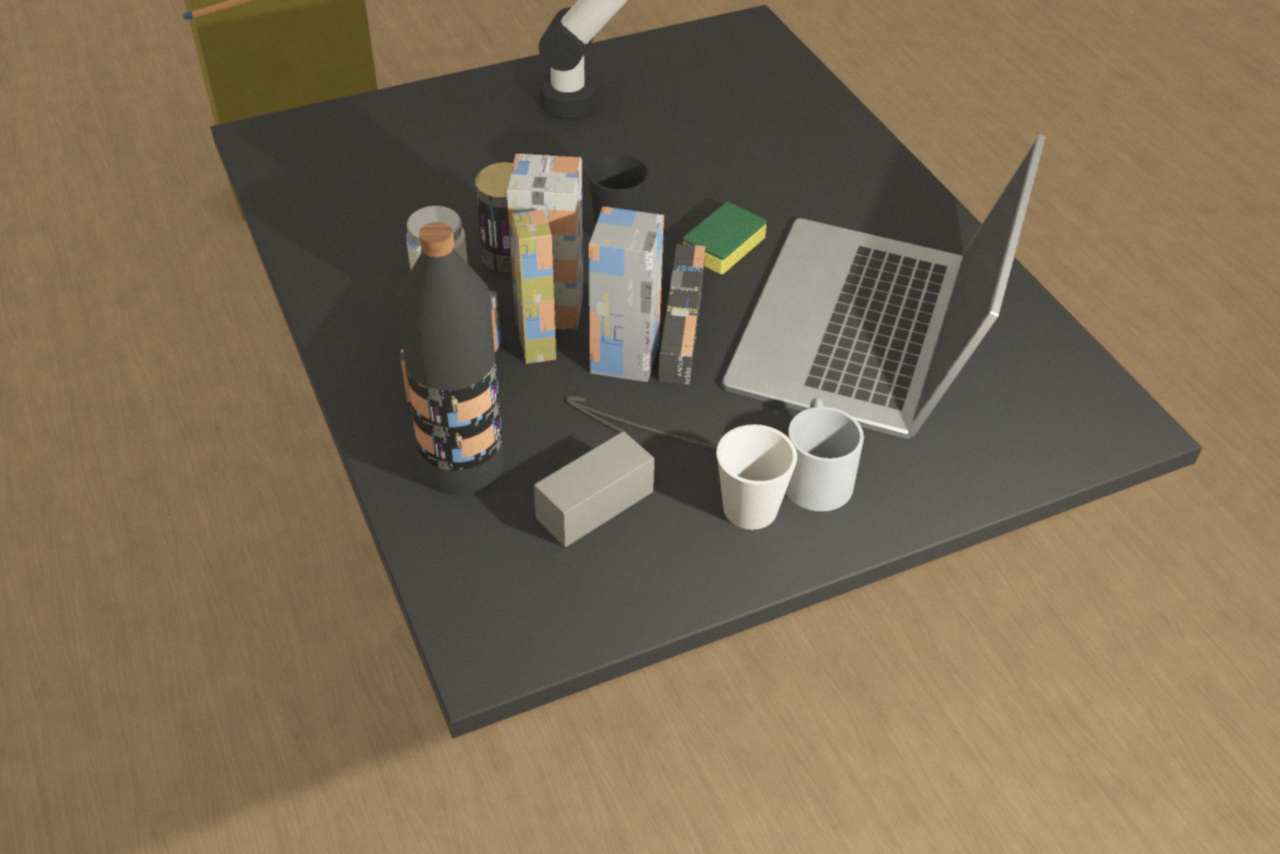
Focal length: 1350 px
How much farther than the box at [625, 293] is the spot at pixel [918, 843] from the camera? Answer: 56 centimetres
What distance separates the block at [594, 488] from the camera? Answer: 135 centimetres
Which of the bottle at [450, 367] and the spot at pixel [1213, 800] is the camera farther from? Answer: The spot at pixel [1213, 800]
I'd like to know the distance between the mug at [825, 441] and the block at [594, 488]. Answer: 26 centimetres
So how far away from us is the mug at [825, 441] in this picture? Answer: 143 centimetres
Which one is more distant from the lens: the spot at pixel [557, 19] or the spot at pixel [740, 458]? Answer: The spot at pixel [557, 19]
